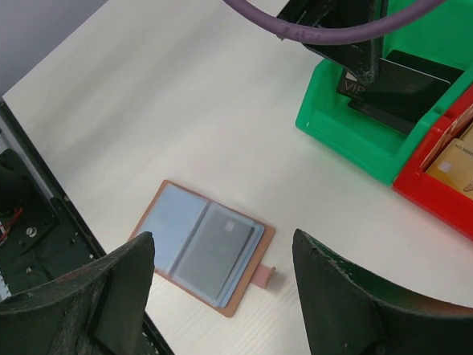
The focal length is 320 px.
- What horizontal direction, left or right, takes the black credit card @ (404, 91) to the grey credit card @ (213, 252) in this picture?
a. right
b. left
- b
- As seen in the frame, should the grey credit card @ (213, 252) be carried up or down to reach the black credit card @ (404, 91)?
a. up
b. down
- a
